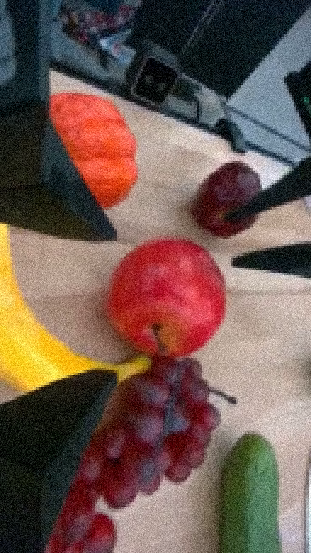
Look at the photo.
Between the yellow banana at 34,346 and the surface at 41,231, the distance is 8cm.
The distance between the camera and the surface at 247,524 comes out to 18cm.
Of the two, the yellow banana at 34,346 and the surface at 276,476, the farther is the surface at 276,476.
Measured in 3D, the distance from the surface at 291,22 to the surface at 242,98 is 64cm.
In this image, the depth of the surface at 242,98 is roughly 243cm.
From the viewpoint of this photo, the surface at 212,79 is 212cm away.
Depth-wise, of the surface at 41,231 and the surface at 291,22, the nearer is the surface at 41,231.
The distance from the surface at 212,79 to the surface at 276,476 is 258cm.
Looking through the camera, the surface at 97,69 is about 31cm away.
